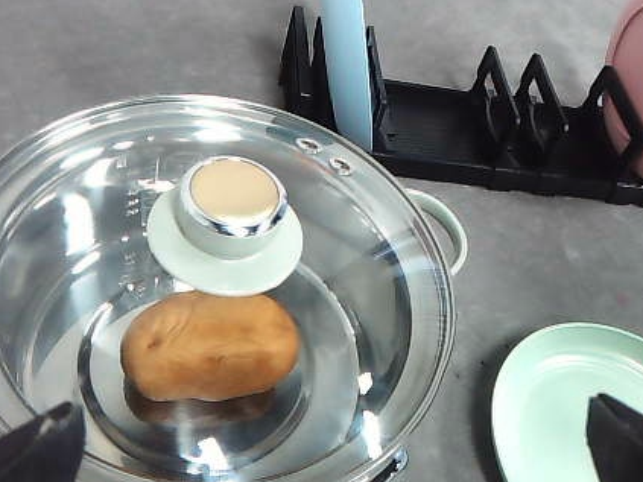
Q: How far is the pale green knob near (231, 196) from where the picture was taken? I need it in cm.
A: The pale green knob near (231, 196) sits about 29.9 centimeters away.
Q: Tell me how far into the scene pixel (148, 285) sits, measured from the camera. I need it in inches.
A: Depth: 17.3 inches.
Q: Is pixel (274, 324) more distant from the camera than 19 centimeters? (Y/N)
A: Y
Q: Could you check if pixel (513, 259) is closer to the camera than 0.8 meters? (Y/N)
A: Y
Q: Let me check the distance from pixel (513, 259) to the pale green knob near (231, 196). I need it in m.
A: Around 0.356 meters.
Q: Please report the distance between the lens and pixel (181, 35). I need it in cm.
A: Depth: 67.6 centimeters.
